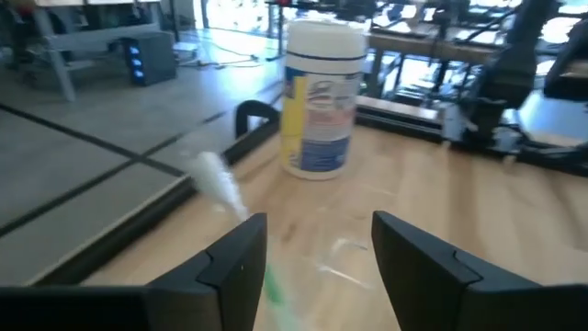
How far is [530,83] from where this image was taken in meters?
0.469

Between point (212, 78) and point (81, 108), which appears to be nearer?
point (81, 108)

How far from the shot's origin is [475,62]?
5.153ft

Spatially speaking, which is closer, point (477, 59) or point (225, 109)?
point (477, 59)

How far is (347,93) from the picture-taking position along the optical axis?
15.27 inches

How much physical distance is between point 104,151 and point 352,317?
2.493m

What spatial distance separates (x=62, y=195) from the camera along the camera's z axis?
1.781 meters

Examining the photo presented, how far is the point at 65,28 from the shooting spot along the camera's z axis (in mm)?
2958

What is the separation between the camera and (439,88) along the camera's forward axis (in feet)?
9.733

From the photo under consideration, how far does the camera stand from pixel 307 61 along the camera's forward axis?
0.366 m

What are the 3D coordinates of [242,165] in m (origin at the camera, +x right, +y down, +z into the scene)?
(-0.087, -0.006, 0.482)

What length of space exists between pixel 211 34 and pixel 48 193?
431.9cm

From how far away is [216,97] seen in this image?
3.288 m

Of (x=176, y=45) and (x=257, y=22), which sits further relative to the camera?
(x=257, y=22)

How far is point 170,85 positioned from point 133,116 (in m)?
0.898

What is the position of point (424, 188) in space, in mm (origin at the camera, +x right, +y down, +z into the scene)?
(196, 30, 454)

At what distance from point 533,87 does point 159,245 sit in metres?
0.592

